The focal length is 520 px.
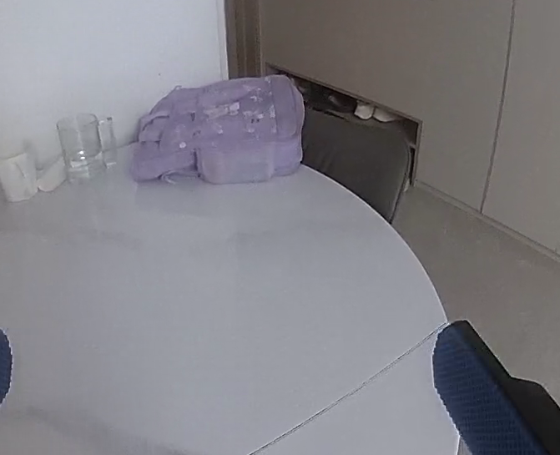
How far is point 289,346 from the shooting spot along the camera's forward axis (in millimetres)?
637

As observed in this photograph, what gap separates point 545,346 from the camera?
1.588m

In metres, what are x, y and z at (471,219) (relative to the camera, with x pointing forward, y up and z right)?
(2.216, 0.022, 0.871)

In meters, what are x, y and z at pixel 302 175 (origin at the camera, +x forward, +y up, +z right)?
(0.999, 0.100, 0.044)

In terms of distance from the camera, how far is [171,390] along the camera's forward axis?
57.2 centimetres

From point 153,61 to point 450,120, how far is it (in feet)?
4.879

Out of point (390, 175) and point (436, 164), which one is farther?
point (436, 164)

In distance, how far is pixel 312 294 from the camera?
71.8cm

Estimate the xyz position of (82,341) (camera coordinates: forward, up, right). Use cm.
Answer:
(62.7, -15.3, -25.5)

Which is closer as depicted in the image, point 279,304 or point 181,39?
point 279,304

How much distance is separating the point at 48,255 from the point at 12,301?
118mm

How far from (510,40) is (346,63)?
3.116 ft

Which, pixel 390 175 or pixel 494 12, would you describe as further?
pixel 494 12

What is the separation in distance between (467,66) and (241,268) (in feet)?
5.360

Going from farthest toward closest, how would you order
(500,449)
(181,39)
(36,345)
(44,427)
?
(181,39) → (36,345) → (44,427) → (500,449)

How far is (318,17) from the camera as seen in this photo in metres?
2.538

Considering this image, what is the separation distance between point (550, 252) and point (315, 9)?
166.8 cm

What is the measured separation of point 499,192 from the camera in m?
2.079

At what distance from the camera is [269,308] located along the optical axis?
0.694 metres

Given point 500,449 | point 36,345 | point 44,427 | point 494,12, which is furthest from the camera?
point 494,12

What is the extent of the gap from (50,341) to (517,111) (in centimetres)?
185.8

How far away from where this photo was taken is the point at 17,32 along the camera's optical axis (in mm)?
849

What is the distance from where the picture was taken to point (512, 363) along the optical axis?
1.534 metres
